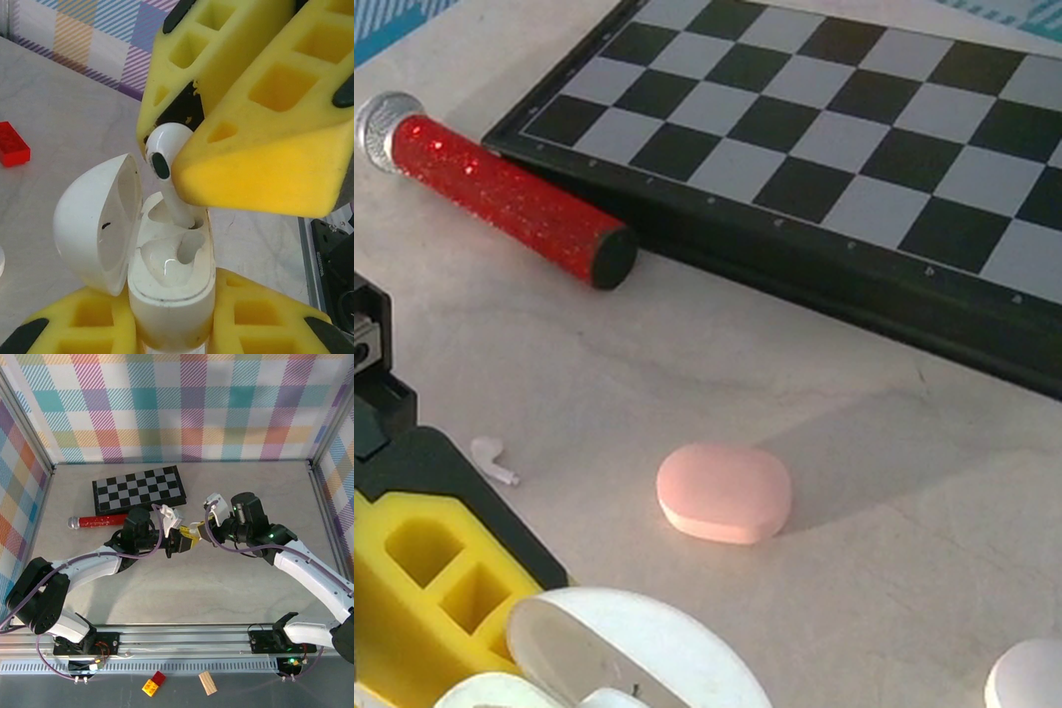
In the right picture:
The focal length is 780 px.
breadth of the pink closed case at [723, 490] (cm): 5.9
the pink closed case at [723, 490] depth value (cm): 34.0
